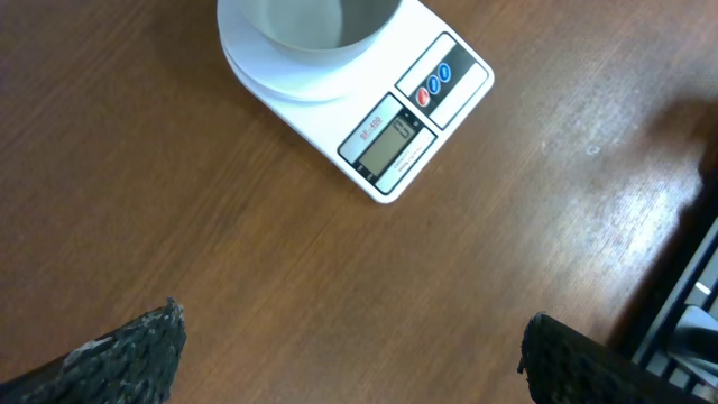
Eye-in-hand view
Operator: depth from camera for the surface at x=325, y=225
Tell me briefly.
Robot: The surface at x=325, y=225 has a depth from the camera of 30.6 cm.
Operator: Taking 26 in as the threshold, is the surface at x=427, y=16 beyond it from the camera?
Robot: Nope.
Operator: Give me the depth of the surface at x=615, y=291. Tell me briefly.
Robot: The surface at x=615, y=291 is at a depth of 31.4 cm.
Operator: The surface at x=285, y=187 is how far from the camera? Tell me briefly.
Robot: Seen from the camera, the surface at x=285, y=187 lies at a depth of 30.8 cm.
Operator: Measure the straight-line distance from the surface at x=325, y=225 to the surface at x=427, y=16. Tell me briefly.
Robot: From the surface at x=325, y=225 to the surface at x=427, y=16 it is 19.8 cm.
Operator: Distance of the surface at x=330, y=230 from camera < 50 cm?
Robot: Yep.
